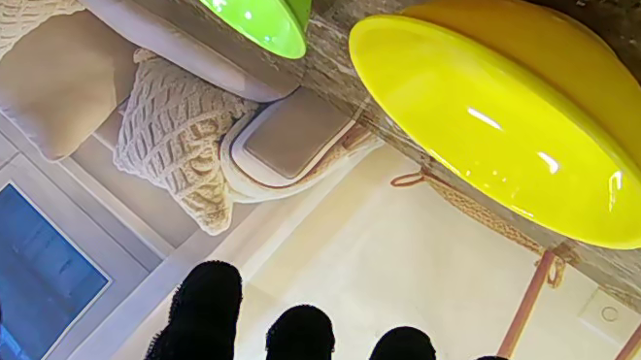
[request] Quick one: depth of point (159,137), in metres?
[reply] 0.647
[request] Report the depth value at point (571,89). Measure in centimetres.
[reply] 17.9
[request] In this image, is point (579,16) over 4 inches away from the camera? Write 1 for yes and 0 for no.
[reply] 1
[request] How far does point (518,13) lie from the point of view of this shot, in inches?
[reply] 7.9
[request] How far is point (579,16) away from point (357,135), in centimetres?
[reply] 39.4
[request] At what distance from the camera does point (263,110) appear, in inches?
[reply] 25.7
